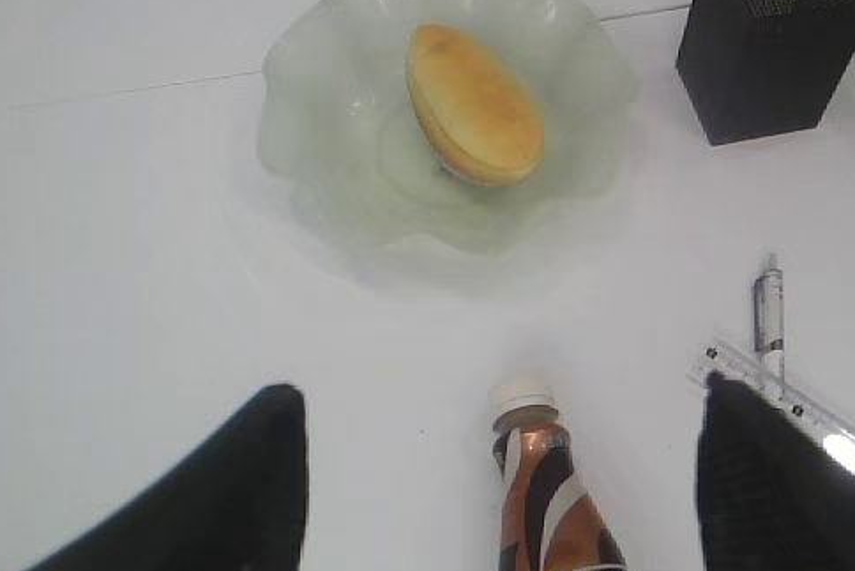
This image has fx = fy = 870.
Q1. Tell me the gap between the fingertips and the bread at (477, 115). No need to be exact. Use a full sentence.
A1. The distance separating the bread at (477, 115) from the fingertips is 37cm.

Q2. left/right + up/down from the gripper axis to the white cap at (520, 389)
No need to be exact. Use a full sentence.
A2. The alignment correction needed for the white cap at (520, 389) in the tool frame is 1cm right and 16cm down.

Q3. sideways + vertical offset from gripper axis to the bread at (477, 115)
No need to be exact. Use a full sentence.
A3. The in-plane displacement from the gripper axis to the bread at (477, 115) amounts to 1cm left and 5cm down.

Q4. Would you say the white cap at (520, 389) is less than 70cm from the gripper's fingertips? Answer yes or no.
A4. yes

